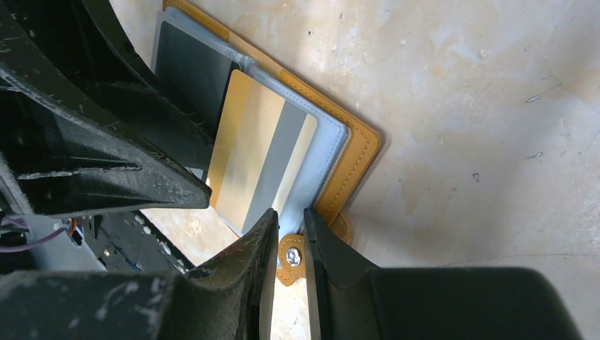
depth order point <372, 234> vs point <221, 279> - farther ... point <372, 234>
point <297, 231> ↔ point <414, 41> distance (millimetres) ... 100
closest between point <37, 129> and point <414, 41> ... point <414, 41>
distance camera to point <145, 144> (millimetres) ... 138
point <123, 39> distance from viewpoint (millimetres) ... 159
